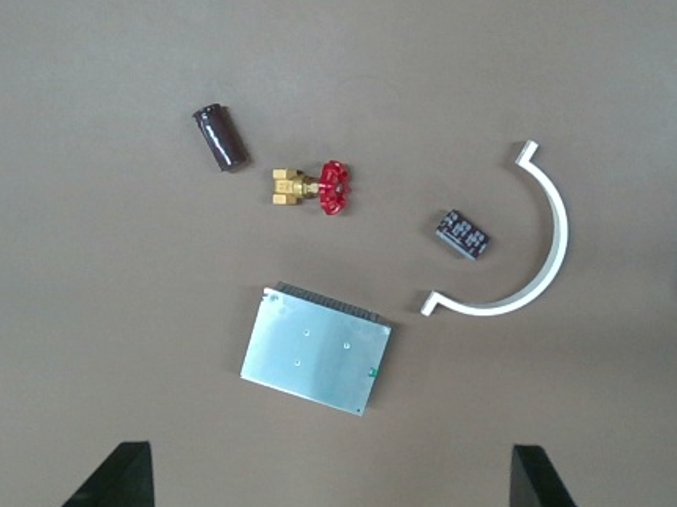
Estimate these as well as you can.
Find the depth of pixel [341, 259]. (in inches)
24.7
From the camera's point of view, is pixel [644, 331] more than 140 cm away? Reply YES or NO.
NO
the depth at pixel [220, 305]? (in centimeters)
64.8
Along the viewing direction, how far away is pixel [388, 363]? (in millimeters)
640
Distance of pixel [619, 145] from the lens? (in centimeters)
57.8
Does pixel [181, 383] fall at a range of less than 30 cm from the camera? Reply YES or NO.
NO
